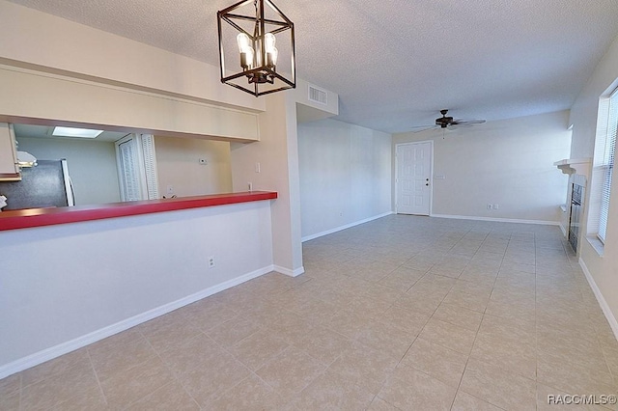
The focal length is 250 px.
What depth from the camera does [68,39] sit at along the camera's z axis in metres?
1.81

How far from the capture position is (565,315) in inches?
82.8

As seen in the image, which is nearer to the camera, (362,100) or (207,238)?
(207,238)

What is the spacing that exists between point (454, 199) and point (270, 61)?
6.53m

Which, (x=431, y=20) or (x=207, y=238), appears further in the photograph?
(x=207, y=238)

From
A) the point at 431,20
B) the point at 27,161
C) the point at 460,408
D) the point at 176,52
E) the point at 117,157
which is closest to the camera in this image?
the point at 460,408

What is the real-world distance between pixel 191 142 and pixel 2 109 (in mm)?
2599

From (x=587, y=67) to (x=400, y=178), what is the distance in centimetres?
459

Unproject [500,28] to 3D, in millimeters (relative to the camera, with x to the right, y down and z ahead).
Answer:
(1544, -1427, 2039)

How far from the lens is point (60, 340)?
184 centimetres

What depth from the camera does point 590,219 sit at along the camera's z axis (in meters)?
2.92

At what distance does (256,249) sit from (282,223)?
1.50 feet

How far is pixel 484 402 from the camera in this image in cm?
133

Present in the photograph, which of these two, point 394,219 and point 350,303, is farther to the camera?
point 394,219

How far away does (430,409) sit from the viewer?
131cm

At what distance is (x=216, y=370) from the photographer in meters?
1.62

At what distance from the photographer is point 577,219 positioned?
3496 mm

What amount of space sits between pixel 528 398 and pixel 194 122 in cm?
327

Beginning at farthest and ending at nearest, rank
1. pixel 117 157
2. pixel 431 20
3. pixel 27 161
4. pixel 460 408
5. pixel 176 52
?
pixel 117 157, pixel 27 161, pixel 176 52, pixel 431 20, pixel 460 408

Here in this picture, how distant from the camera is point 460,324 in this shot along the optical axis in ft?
6.69

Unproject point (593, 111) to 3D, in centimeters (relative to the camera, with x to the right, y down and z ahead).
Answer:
(334, -111, 297)

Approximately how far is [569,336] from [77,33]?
4214 mm

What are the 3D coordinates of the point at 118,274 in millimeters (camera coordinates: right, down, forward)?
(-1570, 568, 2084)
